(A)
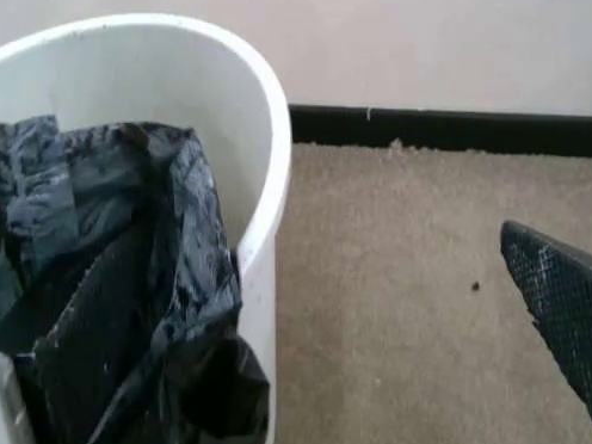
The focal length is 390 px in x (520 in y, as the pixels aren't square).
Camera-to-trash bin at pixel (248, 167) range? 306 millimeters
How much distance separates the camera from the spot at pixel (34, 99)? 292 millimeters
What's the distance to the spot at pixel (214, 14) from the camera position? 552 millimeters
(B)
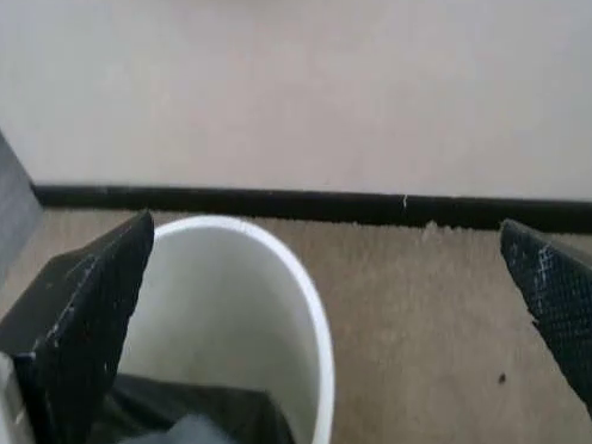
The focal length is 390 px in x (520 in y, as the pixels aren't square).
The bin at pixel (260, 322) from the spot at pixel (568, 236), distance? 518 millimeters
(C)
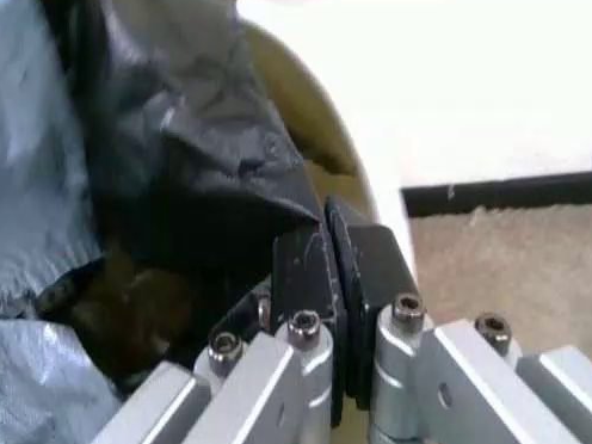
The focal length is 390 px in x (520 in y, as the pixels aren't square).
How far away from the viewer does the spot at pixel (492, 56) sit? 503 millimeters
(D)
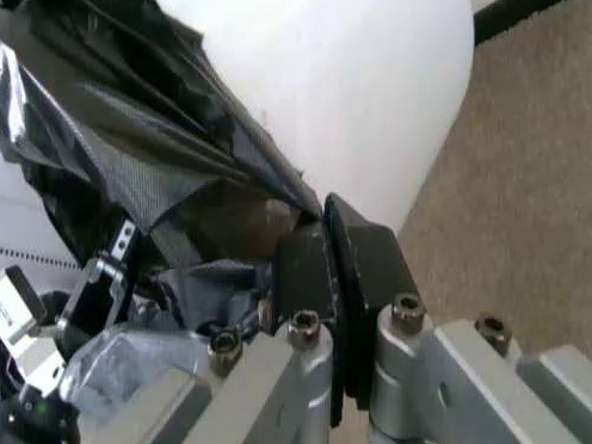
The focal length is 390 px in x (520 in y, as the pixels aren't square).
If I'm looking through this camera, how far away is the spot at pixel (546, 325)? 528 millimeters
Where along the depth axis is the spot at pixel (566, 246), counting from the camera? 531 millimeters
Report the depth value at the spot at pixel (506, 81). 622 millimeters
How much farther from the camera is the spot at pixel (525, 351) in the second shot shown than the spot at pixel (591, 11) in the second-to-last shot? 103 millimeters
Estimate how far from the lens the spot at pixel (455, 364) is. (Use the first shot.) 431 millimeters
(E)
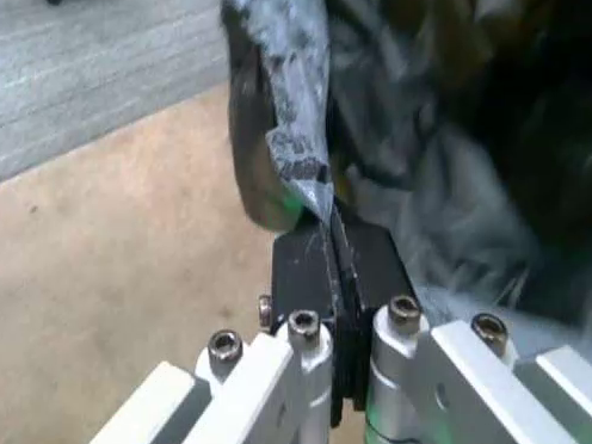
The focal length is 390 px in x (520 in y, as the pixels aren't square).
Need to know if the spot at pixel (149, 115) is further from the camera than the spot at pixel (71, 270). Yes
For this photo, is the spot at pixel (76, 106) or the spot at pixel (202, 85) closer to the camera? The spot at pixel (76, 106)
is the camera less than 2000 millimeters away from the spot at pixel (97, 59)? Yes
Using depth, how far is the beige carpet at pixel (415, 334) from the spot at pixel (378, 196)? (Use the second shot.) 186 millimeters
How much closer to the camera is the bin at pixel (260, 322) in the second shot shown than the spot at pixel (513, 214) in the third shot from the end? 209 millimeters
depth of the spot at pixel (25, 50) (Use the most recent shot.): 784 millimeters
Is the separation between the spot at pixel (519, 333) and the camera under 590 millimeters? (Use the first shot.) Yes
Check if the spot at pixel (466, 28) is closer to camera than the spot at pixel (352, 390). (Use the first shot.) No
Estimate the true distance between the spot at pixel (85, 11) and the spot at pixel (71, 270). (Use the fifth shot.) 538 millimeters
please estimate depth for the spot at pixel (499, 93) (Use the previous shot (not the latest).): 626 millimeters
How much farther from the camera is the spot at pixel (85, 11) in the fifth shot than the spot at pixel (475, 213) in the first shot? 335 millimeters
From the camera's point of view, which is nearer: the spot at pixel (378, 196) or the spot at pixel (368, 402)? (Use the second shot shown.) The spot at pixel (368, 402)
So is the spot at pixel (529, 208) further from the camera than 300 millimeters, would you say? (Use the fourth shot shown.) Yes
